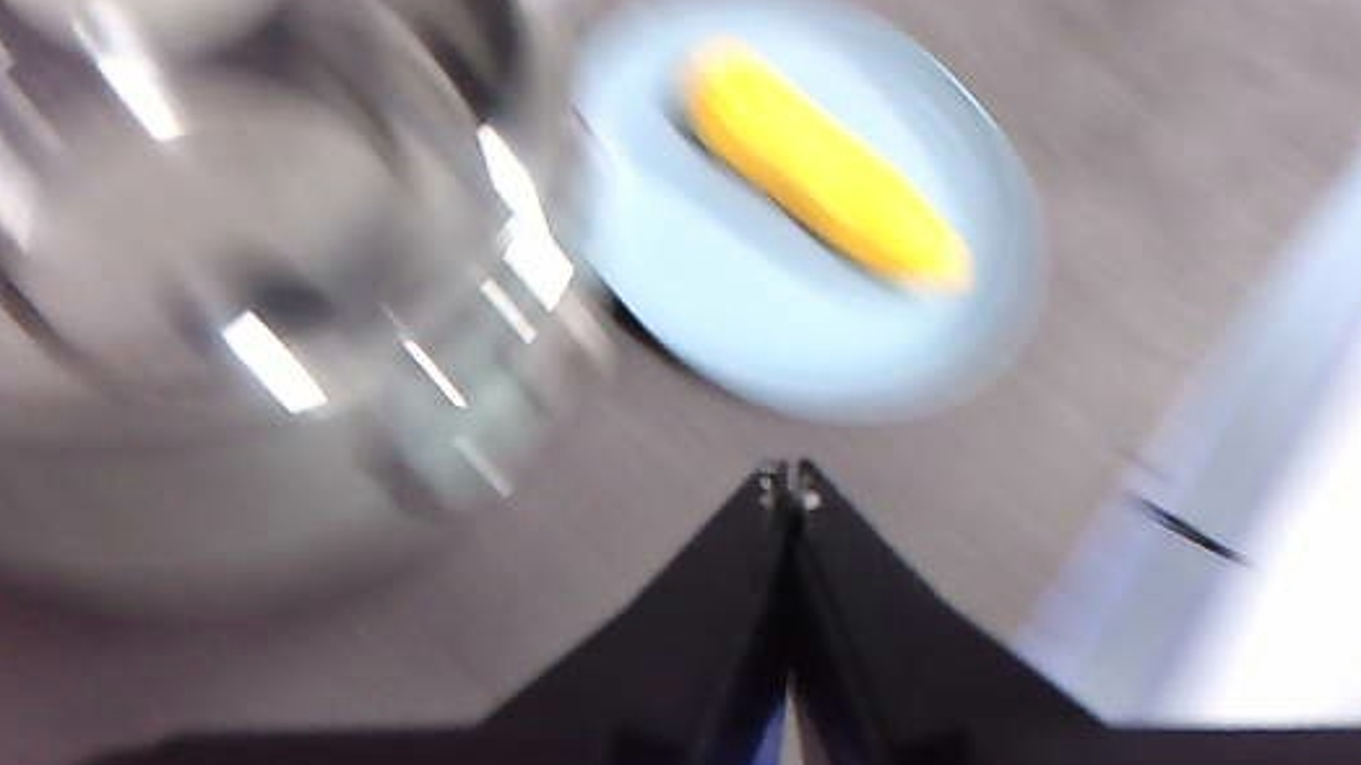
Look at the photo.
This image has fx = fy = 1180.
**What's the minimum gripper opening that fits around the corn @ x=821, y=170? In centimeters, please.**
4.5 centimeters.

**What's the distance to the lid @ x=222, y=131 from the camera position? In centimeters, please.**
43.9 centimeters.

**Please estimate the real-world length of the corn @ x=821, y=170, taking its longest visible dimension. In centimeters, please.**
15.1 centimeters.

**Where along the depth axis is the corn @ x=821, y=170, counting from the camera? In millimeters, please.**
491 millimeters.

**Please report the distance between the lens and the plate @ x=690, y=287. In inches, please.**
18.8 inches.

